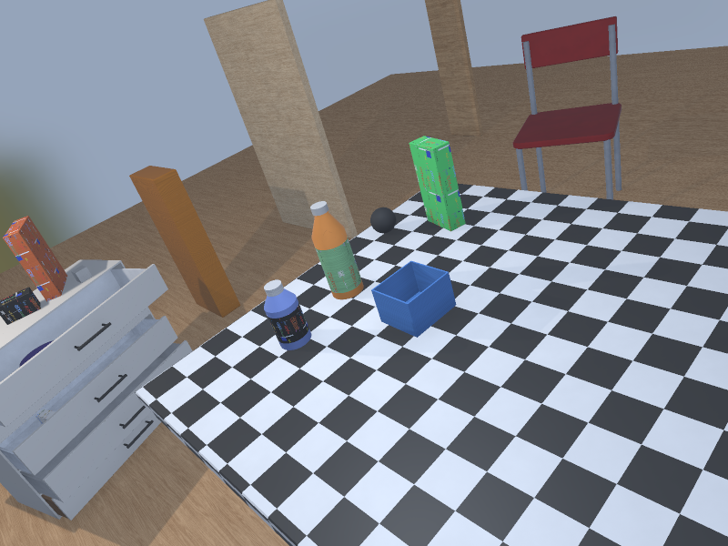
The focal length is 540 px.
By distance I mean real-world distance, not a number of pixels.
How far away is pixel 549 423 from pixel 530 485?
0.09m

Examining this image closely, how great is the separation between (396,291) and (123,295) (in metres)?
1.35

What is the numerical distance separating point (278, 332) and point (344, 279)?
6.33 inches

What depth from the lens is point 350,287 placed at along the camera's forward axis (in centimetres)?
99.9

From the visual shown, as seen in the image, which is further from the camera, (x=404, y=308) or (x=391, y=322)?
(x=391, y=322)

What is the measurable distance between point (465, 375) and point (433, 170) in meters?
0.46

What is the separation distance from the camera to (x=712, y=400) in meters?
0.61

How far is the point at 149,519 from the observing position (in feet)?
6.00

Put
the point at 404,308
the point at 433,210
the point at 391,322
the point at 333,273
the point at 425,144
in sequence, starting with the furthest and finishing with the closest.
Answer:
1. the point at 433,210
2. the point at 425,144
3. the point at 333,273
4. the point at 391,322
5. the point at 404,308

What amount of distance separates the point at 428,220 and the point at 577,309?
1.487ft

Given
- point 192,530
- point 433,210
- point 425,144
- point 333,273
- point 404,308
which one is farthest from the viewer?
point 192,530

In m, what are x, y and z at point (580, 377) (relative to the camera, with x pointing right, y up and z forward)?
(0.278, -0.134, 0.696)

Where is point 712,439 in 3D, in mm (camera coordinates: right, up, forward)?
(369, -176, 574)

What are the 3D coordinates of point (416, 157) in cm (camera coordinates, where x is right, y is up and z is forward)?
(10.7, 23.4, 110.3)

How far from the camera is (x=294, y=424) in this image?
2.515 feet

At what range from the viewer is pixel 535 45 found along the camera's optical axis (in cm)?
261.5

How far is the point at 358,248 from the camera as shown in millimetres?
1168

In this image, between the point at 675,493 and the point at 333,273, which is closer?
the point at 675,493

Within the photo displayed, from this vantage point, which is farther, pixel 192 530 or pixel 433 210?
pixel 192 530

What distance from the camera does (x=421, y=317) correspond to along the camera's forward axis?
0.85 meters

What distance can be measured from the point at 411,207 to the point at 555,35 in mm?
1787

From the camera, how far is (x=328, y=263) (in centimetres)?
97.3

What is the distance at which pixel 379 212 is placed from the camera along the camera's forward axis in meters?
1.17
